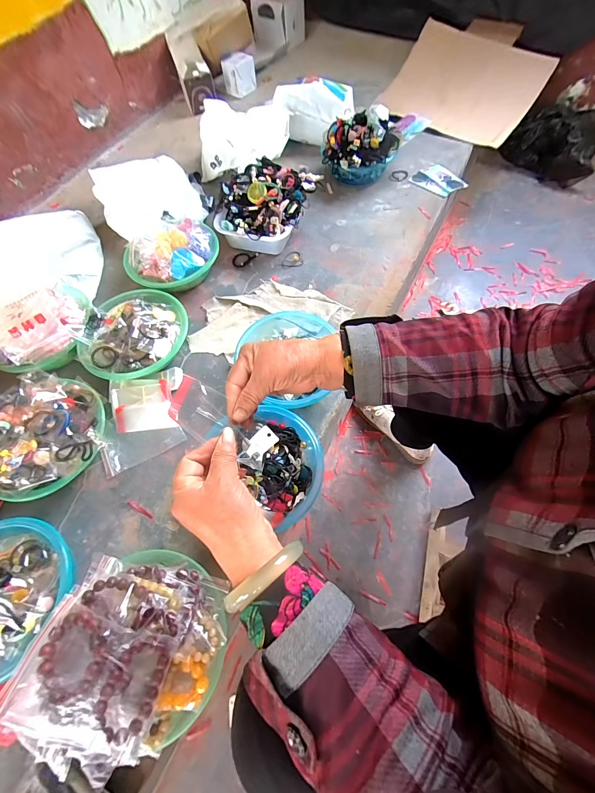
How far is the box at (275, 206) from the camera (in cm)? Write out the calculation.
Endpoints: (280, 165), (234, 249)
Actual size ≈ 26.4 cm
Apparent size = sqrt((280 - 234)^2 + (249 - 165)^2) = 96 px
Focal length ≈ 320 px
Distance = focal length * actual size / apparent size = 320 * 26.4 / 96 = 88.0 cm
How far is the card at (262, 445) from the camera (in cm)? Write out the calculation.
Endpoints: (272, 431), (248, 457)
Actual size ≈ 6.6 cm
Apparent size = sqrt((272 - 248)^2 + (457 - 431)^2) = 35 px
Distance = focal length * actual size / apparent size = 320 * 6.6 / 35 = 60.3 cm
